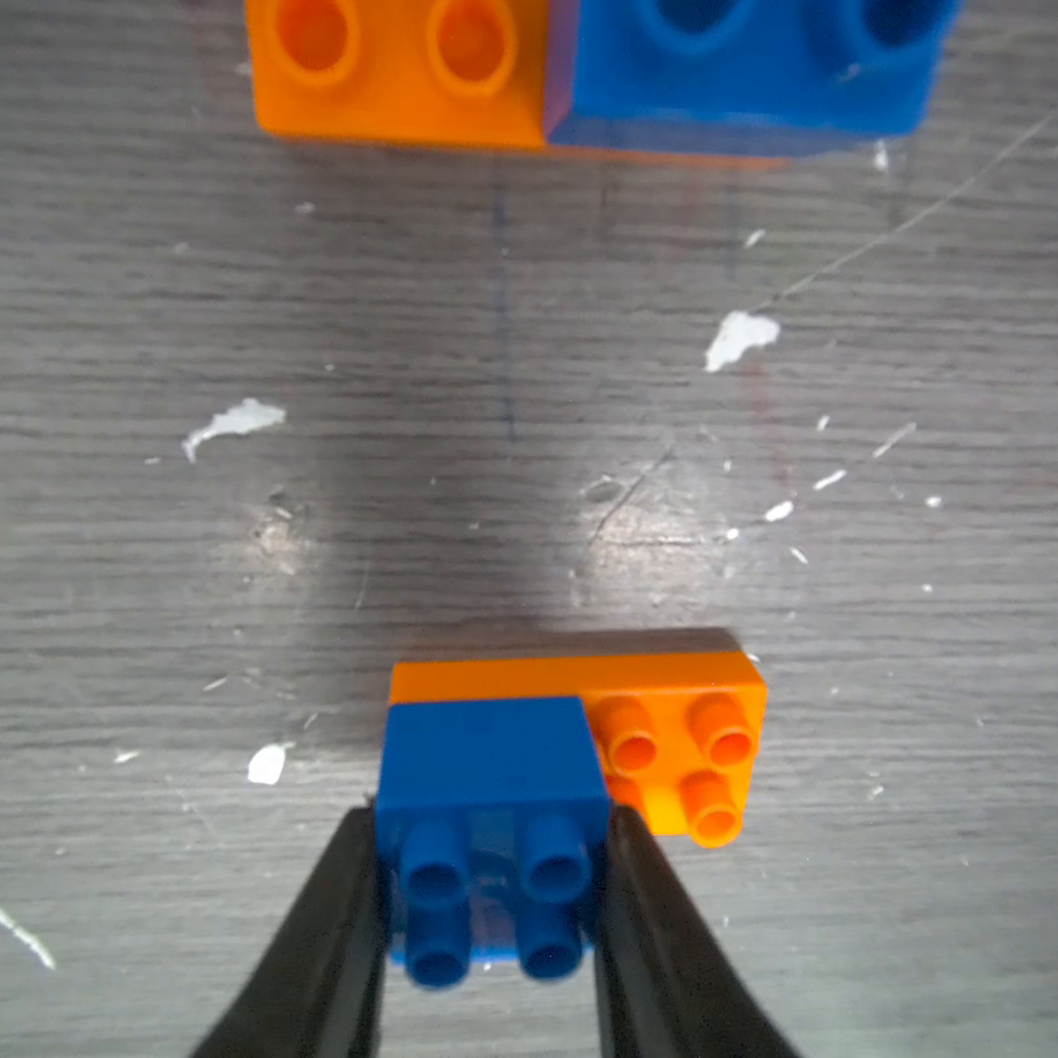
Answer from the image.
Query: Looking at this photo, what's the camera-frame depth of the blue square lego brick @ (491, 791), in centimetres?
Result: 8
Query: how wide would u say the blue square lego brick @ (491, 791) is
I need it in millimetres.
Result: 29
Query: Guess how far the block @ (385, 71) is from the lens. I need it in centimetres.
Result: 6
